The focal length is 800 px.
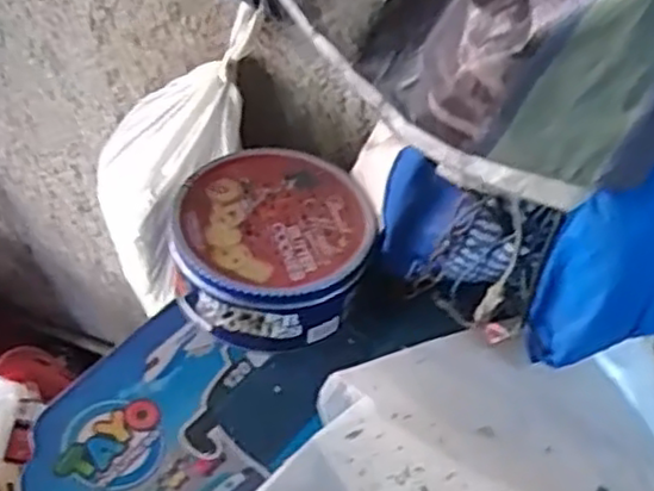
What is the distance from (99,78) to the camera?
987 mm

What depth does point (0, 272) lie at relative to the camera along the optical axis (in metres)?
1.60

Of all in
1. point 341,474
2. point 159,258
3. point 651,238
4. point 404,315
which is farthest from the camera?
point 159,258

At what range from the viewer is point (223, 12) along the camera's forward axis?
85.5 cm

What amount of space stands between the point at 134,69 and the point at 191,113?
0.14m

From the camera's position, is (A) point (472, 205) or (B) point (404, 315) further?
(B) point (404, 315)

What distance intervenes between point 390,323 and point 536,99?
14.48 inches

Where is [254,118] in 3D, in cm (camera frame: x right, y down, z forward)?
(-8.3, -14.3, 90.4)

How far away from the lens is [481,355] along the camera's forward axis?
69.5 centimetres

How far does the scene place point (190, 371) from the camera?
0.73 m

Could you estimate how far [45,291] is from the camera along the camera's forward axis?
157.2cm

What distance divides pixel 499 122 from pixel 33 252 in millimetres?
1183

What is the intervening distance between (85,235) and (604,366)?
887 millimetres

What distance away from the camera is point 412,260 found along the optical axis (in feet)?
2.46

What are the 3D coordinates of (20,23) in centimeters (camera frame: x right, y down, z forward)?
(-38.8, -28.2, 99.0)

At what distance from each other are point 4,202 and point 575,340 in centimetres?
105.5

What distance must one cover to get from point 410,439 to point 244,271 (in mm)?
228

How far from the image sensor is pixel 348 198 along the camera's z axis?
2.558 feet

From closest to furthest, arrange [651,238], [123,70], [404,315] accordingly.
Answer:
[651,238], [404,315], [123,70]

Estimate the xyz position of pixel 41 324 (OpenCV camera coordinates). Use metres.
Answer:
(-0.620, 0.172, 1.696)

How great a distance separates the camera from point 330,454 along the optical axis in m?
0.55

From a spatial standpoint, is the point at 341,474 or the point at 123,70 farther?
the point at 123,70

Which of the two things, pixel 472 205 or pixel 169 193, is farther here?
pixel 169 193
